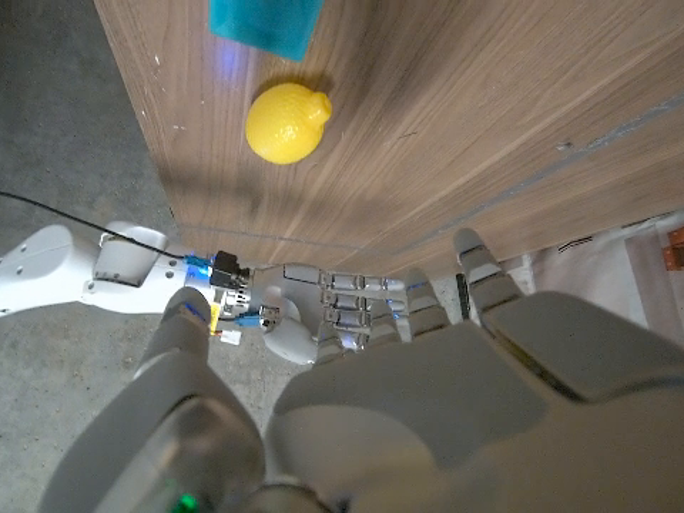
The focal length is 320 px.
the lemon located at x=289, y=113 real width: 67 mm
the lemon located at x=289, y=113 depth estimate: 260 mm
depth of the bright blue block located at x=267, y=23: 169 mm
